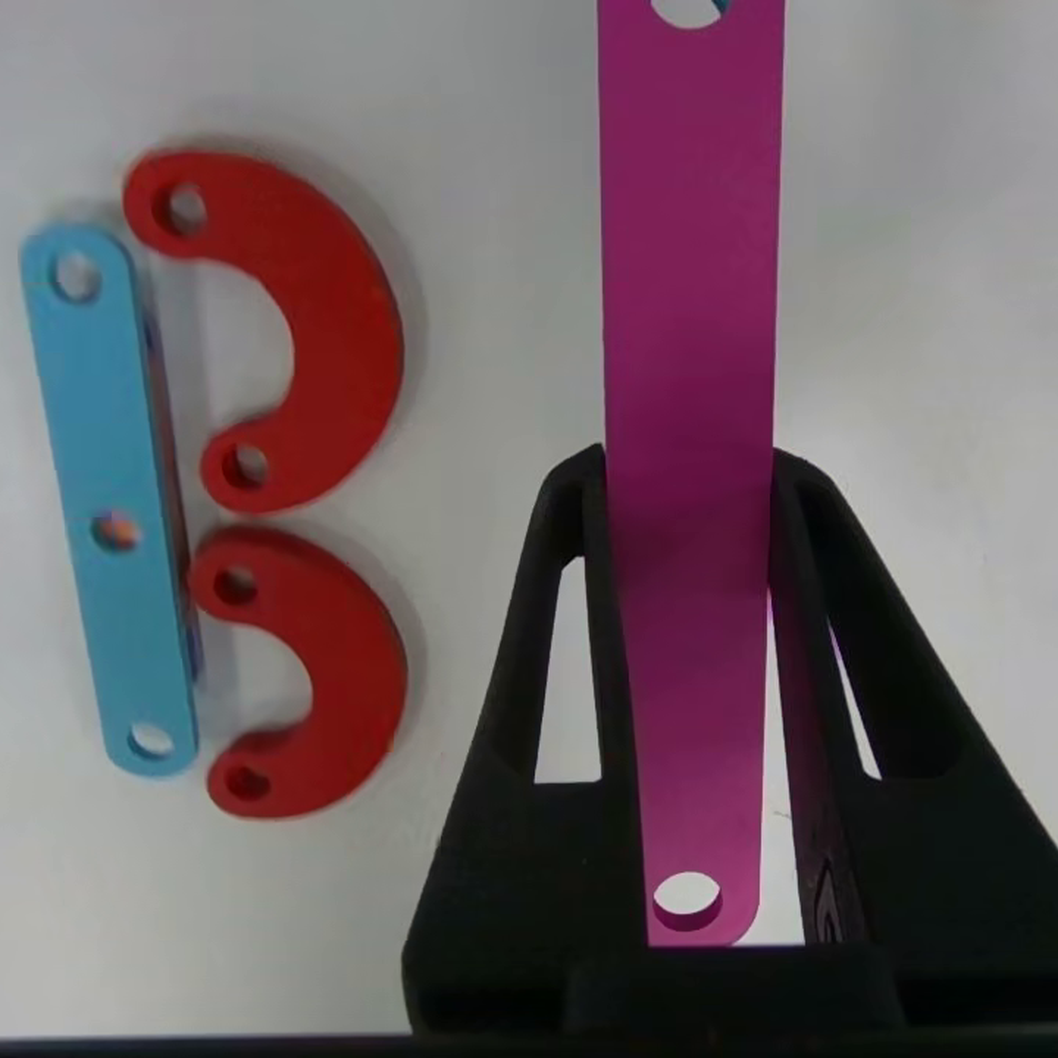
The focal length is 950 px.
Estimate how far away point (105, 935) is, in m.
0.243
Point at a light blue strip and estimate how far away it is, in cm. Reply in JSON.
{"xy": [110, 498], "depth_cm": 19.1}
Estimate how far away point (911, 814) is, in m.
0.077
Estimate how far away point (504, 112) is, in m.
0.179
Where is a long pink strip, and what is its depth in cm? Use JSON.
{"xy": [692, 294], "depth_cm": 11.3}
